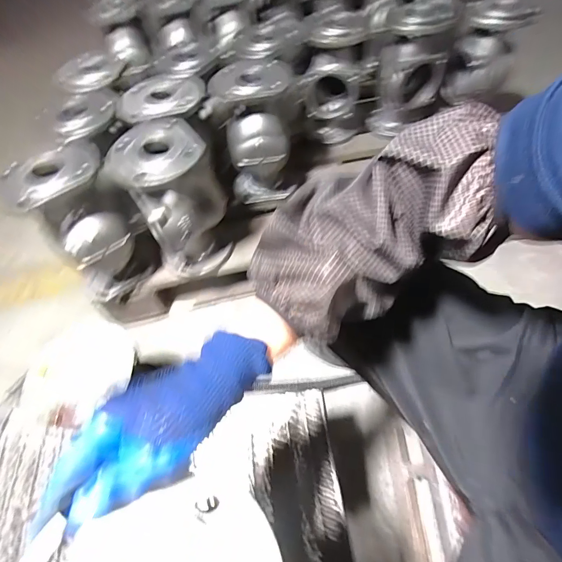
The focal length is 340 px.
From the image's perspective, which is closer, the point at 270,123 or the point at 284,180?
the point at 270,123

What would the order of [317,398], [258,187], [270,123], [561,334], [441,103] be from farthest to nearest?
[441,103]
[258,187]
[270,123]
[317,398]
[561,334]

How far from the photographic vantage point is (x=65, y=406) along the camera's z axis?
1.641 ft

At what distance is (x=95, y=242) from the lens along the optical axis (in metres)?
0.60

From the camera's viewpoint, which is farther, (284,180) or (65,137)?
(284,180)

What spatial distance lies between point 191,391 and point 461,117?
0.25m

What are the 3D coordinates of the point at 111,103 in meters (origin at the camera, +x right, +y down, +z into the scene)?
(-0.321, -0.337, 0.642)

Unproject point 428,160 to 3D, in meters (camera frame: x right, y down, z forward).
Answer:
(0.089, -0.073, 0.205)

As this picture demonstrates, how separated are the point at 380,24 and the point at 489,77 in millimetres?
383

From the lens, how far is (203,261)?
76.1 centimetres

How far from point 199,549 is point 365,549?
50.2cm

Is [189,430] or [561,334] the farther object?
[561,334]

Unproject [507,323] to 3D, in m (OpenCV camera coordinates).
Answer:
(0.232, 0.043, 0.348)

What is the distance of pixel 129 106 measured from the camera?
64.7 cm

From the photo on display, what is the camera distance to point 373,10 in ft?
3.52

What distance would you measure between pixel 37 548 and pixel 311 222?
268 millimetres

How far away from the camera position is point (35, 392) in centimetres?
52.8

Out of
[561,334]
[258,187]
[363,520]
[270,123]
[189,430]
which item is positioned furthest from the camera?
[258,187]

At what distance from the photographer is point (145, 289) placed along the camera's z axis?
0.75 m

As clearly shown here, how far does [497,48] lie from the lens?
0.81 metres

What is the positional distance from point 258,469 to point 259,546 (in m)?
0.28

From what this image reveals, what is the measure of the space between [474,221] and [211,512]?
25.5 centimetres

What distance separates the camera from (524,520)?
0.898 feet
